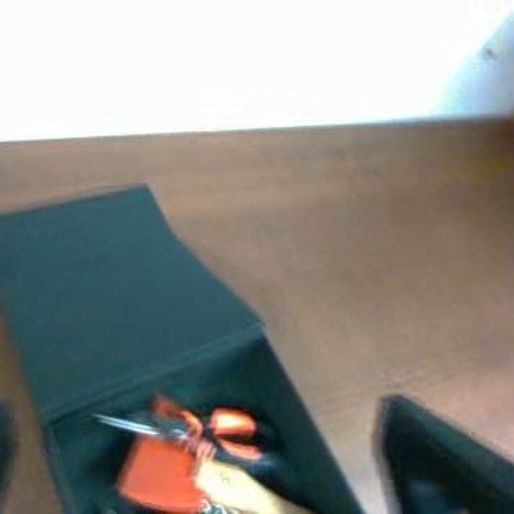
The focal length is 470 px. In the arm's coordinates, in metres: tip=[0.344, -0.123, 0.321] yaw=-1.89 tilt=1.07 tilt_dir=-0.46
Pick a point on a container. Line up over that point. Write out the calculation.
Container: at (103, 286)
Spot straight below the gripper: below the image
Error right in the image ≈ -0.017 m
Error up in the image ≈ 0.209 m
Image right, in the arm's axes = (cos(yaw), sin(yaw)) = (cos(-1.89), sin(-1.89)) = (-0.314, -0.949)
Image up, in the arm's axes = (-sin(yaw), cos(yaw)) = (0.949, -0.314)
Move = error right · image right + error up · image up = -0.017 · (-0.314, -0.949) + 0.209 · (0.949, -0.314) = (0.204, -0.049) m
Goal = tip + move = (0.344, -0.123) + (0.204, -0.049) = (0.548, -0.172) m
Distance to move = √(0.204² + (-0.049)²) = 0.210 m
Lined up to begin with (within 0.02 m)? 0.210 ≥ 0.02, so no
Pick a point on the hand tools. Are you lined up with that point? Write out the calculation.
Hand tools: at (174, 450)
Spot straight below the gripper: below the image
Error right in the image ≈ 0.061 m
Error up in the image ≈ 0.060 m
Image right, in the arm's axes = (cos(yaw), sin(yaw)) = (cos(-1.89), sin(-1.89)) = (-0.314, -0.949)
Image up, in the arm's axes = (-sin(yaw), cos(yaw)) = (0.949, -0.314)
Move = error right · image right + error up · image up = 0.061 · (-0.314, -0.949) + 0.060 · (0.949, -0.314) = (0.038, -0.077) m
Goal = tip + move = (0.344, -0.123) + (0.038, -0.077) = (0.382, -0.200) m
Distance to move = √(0.038² + (-0.077)²) = 0.086 m
Lined up (within 0.02 m)? 0.086 ≥ 0.02, so no
